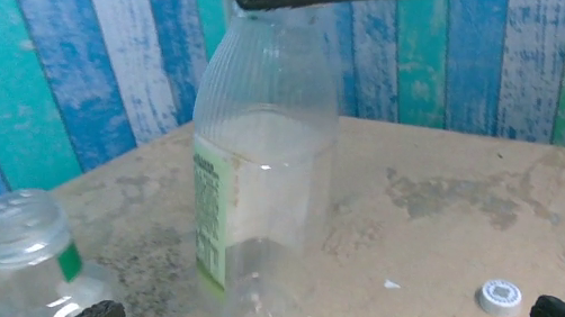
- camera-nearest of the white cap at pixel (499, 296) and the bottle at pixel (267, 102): the bottle
